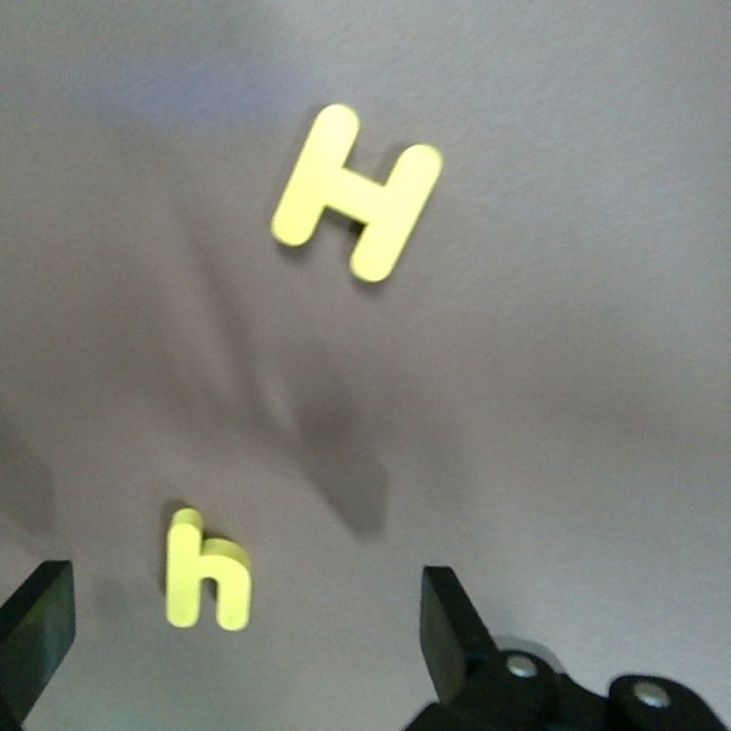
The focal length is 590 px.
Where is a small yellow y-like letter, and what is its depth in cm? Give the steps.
Position in the image: (203, 571)
Edges: (166, 569), (252, 569)
Size in the image = 252 - 166 = 86 px
Actual size ~ 2.3 cm
Depth = focal length * actual size / size in the image = 590 * 2.3 / 86 = 15.8 cm
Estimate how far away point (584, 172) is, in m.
0.132
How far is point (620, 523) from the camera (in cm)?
15.8
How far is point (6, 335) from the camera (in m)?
0.152
